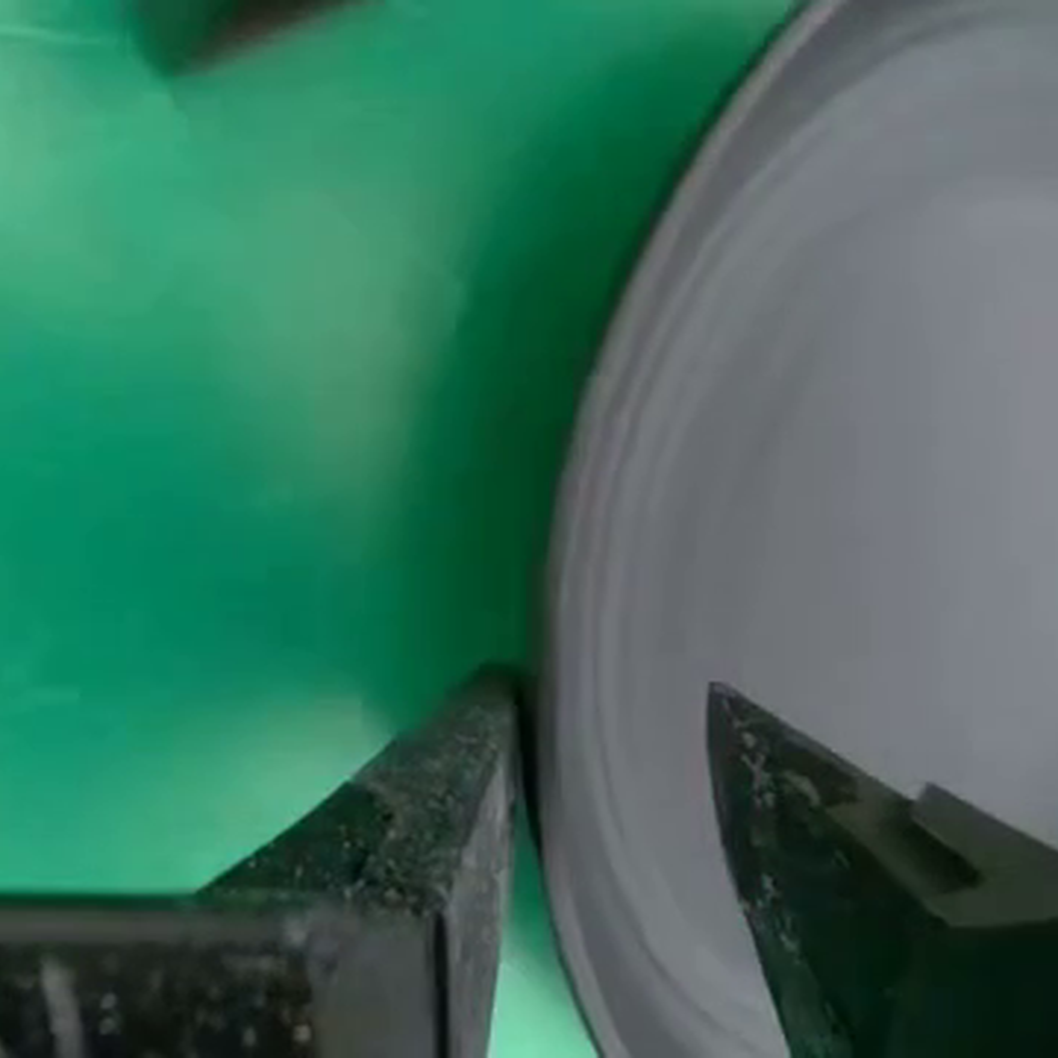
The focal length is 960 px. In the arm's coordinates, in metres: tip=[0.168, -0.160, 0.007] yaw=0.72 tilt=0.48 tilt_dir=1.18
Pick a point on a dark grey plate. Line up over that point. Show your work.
Dark grey plate: pixel (1003, 442)
Spot straight below the gripper: (576, 681)
Error right in the picture: about 0.081 m
Error up in the picture: about 0.026 m
Picture right, in the arm's axes = (cos(yaw), sin(yaw)) = (cos(0.72), sin(0.72)) = (0.752, 0.659)
Picture up, in the arm's axes = (-sin(yaw), cos(yaw)) = (-0.659, 0.752)
Move = error right * picture right + error up * picture up = 0.081 * (0.752, 0.659) + 0.026 * (-0.659, 0.752) = (0.044, 0.073) m
Target = tip + move = (0.168, -0.160) + (0.044, 0.073) = (0.212, -0.087) m
Length of the move = sqrt(0.044^2 + 0.073^2) = 0.085 m
Lined up to begin with (within 0.02 m)? 0.085 >= 0.02, so no
